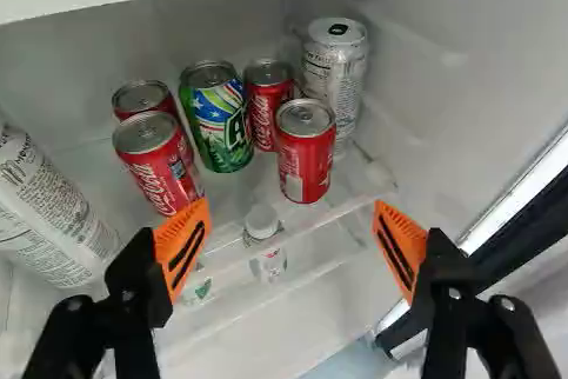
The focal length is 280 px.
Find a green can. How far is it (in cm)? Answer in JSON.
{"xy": [215, 121], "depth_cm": 27.3}
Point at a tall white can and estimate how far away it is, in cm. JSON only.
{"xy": [335, 79], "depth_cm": 26.2}
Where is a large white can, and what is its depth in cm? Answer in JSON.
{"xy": [14, 205], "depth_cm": 17.2}
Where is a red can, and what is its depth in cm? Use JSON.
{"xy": [306, 157], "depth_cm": 25.5}
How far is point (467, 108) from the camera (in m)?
0.212
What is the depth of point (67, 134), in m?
0.385
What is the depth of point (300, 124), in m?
0.252
